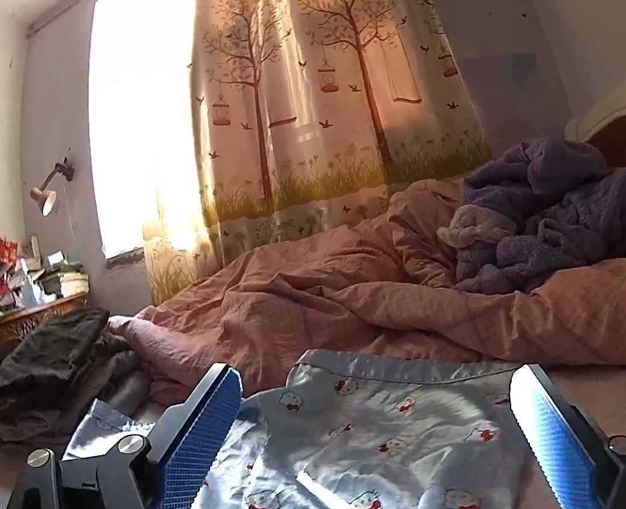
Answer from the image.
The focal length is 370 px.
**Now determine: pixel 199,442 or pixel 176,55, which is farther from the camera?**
pixel 176,55

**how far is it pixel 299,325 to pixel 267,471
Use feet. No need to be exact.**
1 foot

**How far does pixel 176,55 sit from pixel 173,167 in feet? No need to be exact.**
2 feet

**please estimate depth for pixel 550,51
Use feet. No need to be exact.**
4 feet

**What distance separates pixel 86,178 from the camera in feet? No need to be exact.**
5 feet

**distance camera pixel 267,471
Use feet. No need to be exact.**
1 foot

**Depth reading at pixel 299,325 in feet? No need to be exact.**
2 feet

